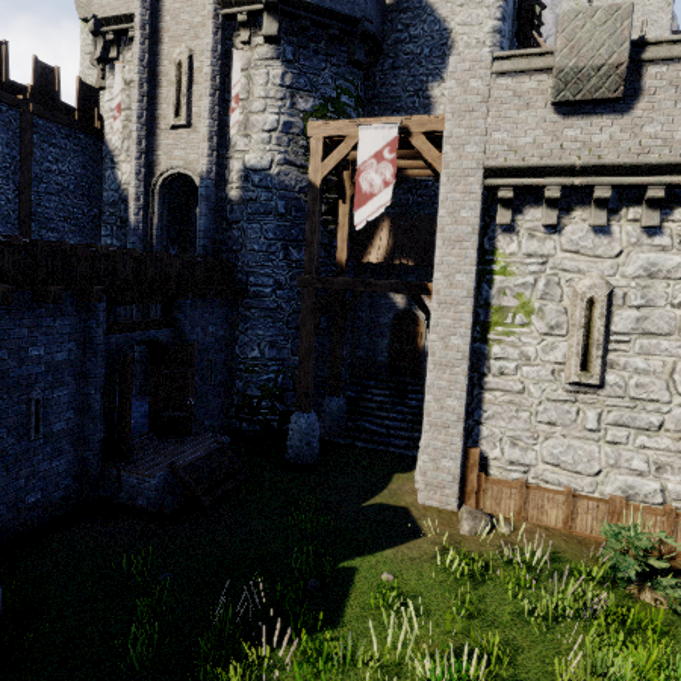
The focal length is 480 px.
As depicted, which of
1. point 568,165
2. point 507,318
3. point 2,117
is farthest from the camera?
point 2,117

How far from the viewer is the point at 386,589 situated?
835cm

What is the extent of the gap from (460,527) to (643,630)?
3.65 meters

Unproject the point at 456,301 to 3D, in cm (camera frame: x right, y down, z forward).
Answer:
(276, -94, 1155)

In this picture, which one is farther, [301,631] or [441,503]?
[441,503]

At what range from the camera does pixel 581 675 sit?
698cm

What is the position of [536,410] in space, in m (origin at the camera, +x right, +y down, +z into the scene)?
(4.66, 1.65, 11.68)

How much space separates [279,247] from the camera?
16136 millimetres

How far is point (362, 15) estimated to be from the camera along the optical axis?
51.5 feet

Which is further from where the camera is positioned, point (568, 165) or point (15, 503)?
point (568, 165)

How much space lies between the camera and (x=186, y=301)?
1367 cm

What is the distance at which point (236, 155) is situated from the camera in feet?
52.2

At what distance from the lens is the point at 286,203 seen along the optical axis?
16032 mm

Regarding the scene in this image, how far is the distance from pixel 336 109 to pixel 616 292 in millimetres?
10845

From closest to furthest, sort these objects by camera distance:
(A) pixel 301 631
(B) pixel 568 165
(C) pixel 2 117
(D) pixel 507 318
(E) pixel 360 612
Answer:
(A) pixel 301 631
(E) pixel 360 612
(B) pixel 568 165
(D) pixel 507 318
(C) pixel 2 117

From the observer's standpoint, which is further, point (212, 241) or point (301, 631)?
point (212, 241)

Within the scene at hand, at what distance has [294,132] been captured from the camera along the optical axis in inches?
622

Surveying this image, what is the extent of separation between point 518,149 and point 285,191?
25.8 feet

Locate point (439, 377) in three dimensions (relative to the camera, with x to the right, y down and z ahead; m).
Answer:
(2.40, 0.88, 11.86)

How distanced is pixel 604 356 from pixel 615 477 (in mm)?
2778

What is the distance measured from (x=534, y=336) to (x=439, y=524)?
16.0 feet

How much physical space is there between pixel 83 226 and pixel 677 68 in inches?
752

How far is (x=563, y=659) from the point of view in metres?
6.98
